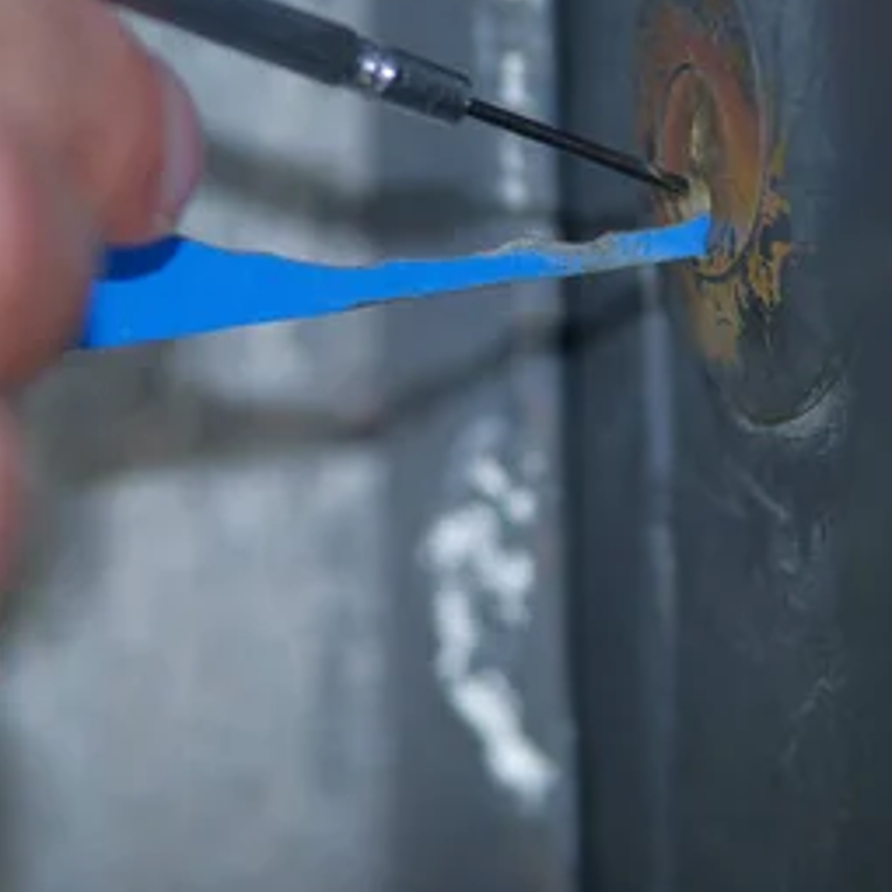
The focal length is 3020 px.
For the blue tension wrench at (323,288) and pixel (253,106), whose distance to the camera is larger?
pixel (253,106)
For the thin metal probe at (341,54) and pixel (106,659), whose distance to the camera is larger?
pixel (106,659)
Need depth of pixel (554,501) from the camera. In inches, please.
approximately 16.9in
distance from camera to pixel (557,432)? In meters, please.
approximately 0.427m
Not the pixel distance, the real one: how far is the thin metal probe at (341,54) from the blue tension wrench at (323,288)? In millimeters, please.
approximately 26mm
